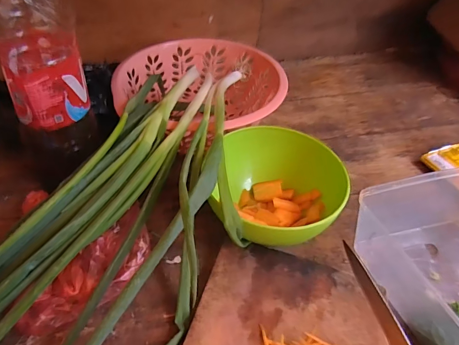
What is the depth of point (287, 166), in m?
0.386
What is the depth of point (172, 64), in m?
0.505
